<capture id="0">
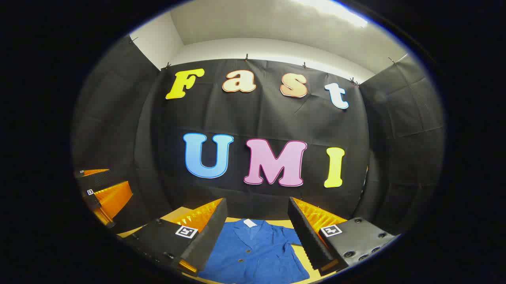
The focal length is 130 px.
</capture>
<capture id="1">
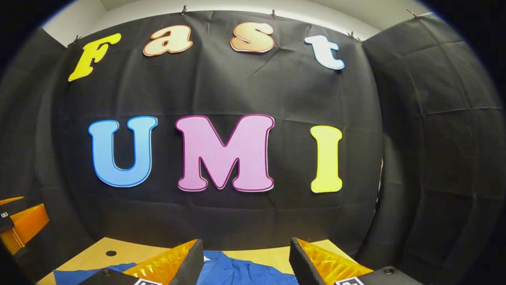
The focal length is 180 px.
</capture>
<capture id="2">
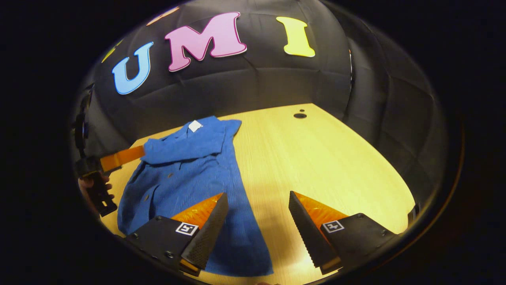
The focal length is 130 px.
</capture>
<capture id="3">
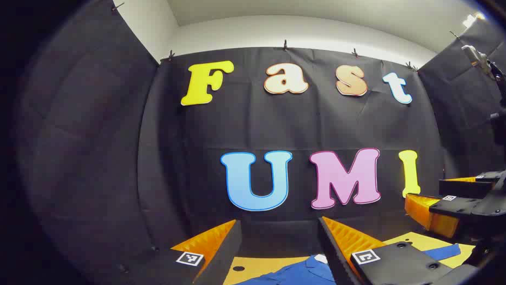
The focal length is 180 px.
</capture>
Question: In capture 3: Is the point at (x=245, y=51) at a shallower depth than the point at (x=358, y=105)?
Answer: No

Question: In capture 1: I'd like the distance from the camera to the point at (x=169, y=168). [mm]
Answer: The depth is 588 mm.

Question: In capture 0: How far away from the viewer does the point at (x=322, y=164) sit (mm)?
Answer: Around 705 mm.

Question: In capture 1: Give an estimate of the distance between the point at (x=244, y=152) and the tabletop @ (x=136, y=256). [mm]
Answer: I'd say 661 mm.

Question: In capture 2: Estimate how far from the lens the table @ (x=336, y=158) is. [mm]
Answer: About 255 mm from the camera.

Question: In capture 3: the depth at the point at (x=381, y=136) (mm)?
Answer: Estimated at 605 mm.

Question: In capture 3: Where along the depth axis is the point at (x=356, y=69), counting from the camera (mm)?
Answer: It's roughly 743 mm from the lens.

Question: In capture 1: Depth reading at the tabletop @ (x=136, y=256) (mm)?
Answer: It's about 462 mm away.

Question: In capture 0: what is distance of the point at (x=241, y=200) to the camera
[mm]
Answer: Its depth is about 709 mm.

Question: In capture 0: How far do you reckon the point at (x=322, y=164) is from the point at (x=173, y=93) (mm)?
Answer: roughly 1249 mm

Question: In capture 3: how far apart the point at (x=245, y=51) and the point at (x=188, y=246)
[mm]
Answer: My estimate is 1011 mm.

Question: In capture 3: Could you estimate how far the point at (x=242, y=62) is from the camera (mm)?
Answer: Approximately 843 mm.

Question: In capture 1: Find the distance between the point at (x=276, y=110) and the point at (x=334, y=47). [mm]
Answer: It's about 700 mm.

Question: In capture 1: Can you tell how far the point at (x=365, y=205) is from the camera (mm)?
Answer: I'd estimate 718 mm.

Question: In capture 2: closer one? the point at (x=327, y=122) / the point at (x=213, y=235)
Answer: I'd say the point at (x=213, y=235).

